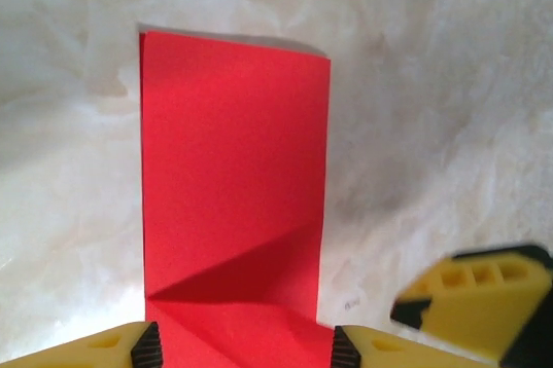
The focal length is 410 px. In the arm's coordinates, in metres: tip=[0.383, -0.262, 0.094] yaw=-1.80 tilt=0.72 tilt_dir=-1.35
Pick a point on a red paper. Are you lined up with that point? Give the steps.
Red paper: at (235, 112)
Spot straight below the gripper: (119, 257)
Offset right in the image ~ 0.053 m
Offset up in the image ~ 0.055 m
Image right, in the arm's axes = (cos(yaw), sin(yaw)) = (cos(-1.80), sin(-1.80)) = (-0.227, -0.974)
Image up, in the arm's axes = (-sin(yaw), cos(yaw)) = (0.974, -0.227)
Move = offset right * image right + offset up * image up = 0.053 * (-0.227, -0.974) + 0.055 * (0.974, -0.227) = (0.042, -0.064) m
New position = tip + move = (0.383, -0.262) + (0.042, -0.064) = (0.425, -0.326) m
Length of the move = sqrt(0.042**2 + (-0.064)**2) = 0.077 m
Lined up (within 0.02 m)? 0.077 >= 0.02, so no
